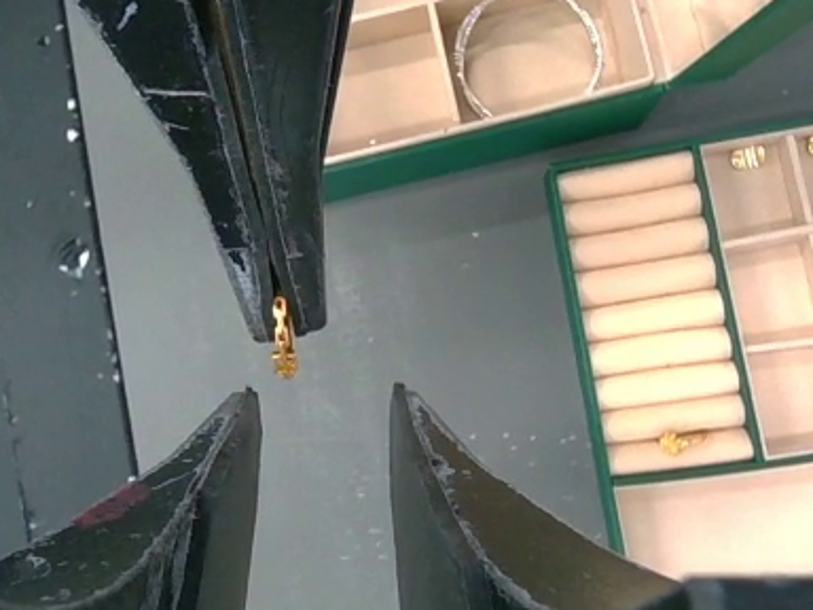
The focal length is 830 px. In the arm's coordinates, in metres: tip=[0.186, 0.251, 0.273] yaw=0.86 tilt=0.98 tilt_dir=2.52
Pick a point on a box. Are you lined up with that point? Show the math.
Box: at (780, 428)
Going straight down, the gripper lands at: (397, 393)
Offset right in the image ~ 0.175 m
Offset up in the image ~ -0.015 m
Image right, in the arm's axes = (cos(yaw), sin(yaw)) = (cos(0.86), sin(0.86)) = (0.652, 0.758)
Image up, in the arm's axes = (-sin(yaw), cos(yaw)) = (-0.758, 0.652)
Move = offset right * image right + offset up * image up = 0.175 * (0.652, 0.758) + (-0.015) * (-0.758, 0.652) = (0.125, 0.123) m
Target = tip + move = (0.186, 0.251) + (0.125, 0.123) = (0.311, 0.374) m
Length of the move = sqrt(0.125**2 + 0.123**2) = 0.175 m
Lined up (within 0.02 m)? 0.175 >= 0.02, so no
